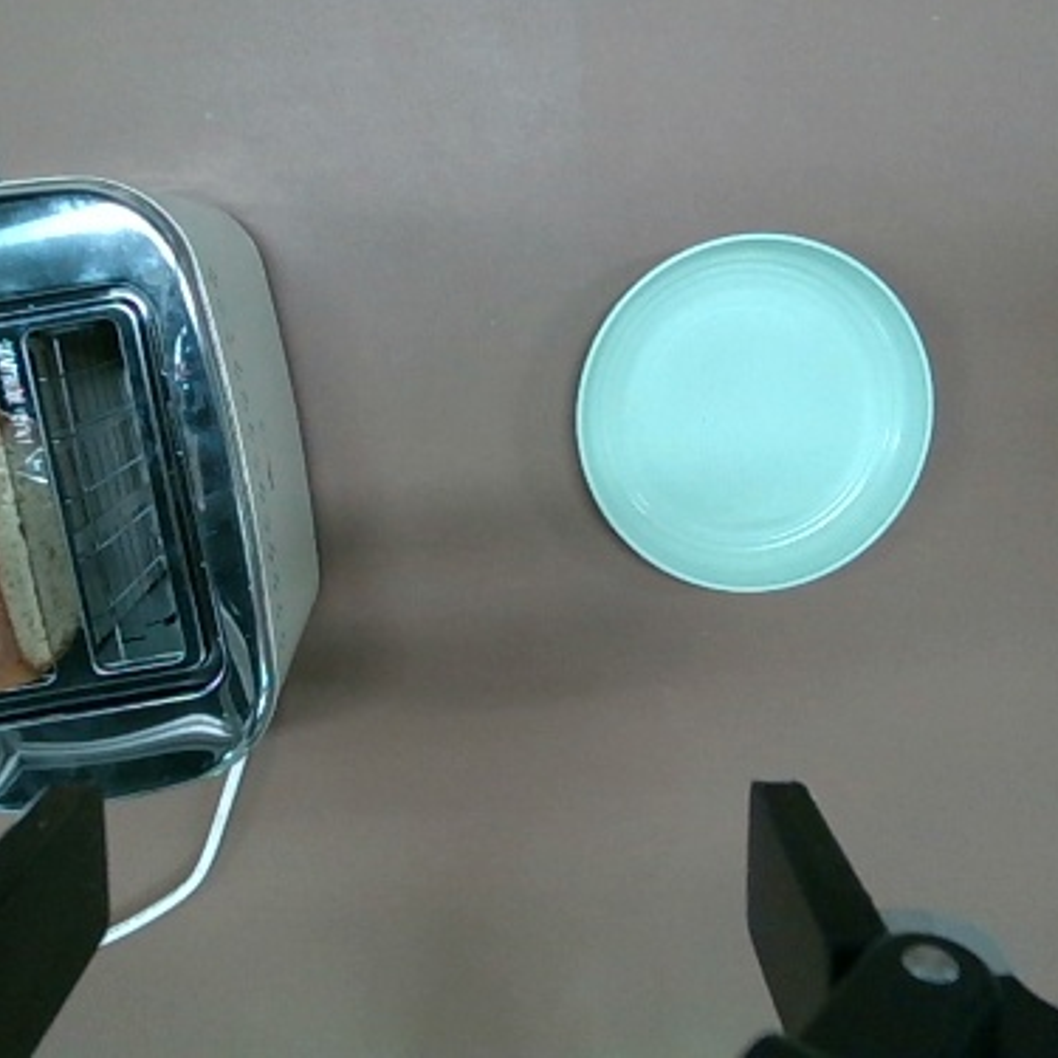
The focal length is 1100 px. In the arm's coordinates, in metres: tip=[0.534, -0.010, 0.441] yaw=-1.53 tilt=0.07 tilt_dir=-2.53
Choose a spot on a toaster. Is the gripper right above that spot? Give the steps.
Toaster: at (241, 441)
Where the gripper would land: (448, 384)
Error right in the image ≈ -0.081 m
Error up in the image ≈ 0.003 m
Image right, in the arm's axes = (cos(yaw), sin(yaw)) = (cos(-1.53), sin(-1.53)) = (0.041, -0.999)
Image up, in the arm's axes = (-sin(yaw), cos(yaw)) = (0.999, 0.041)
Move = error right · image right + error up · image up = -0.081 · (0.041, -0.999) + 0.003 · (0.999, 0.041) = (0.000, 0.081) m
New position = tip + move = (0.534, -0.010) + (0.000, 0.081) = (0.534, 0.071) m
Length of the move = √(0.000² + 0.081²) = 0.081 m
Lined up (within 0.02 m)? 0.081 ≥ 0.02, so no
